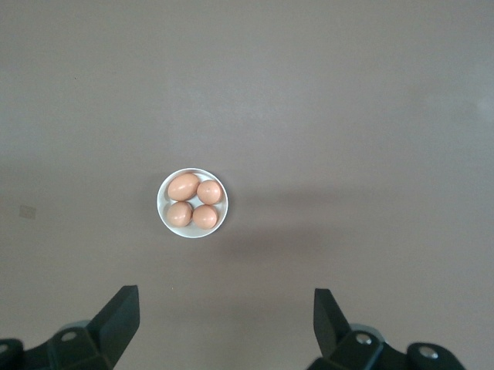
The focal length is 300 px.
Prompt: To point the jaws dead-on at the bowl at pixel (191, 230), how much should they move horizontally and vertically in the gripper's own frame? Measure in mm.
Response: Move 86 millimetres left and 59 millimetres down.

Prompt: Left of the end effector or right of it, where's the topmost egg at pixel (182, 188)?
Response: Should be left.

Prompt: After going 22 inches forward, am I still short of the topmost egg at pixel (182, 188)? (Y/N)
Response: N

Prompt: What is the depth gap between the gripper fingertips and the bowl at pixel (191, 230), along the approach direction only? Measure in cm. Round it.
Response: Something like 35 centimetres.

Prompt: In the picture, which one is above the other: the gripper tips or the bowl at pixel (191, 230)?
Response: In the picture, the bowl at pixel (191, 230) is above the gripper tips.

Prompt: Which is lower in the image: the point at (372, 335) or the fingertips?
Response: The point at (372, 335) is lower in the image.

